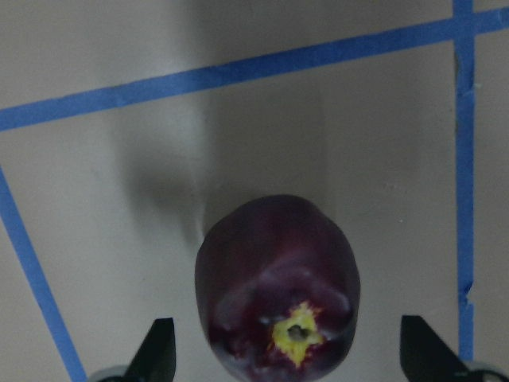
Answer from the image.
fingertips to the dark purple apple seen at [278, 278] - 1.6 in
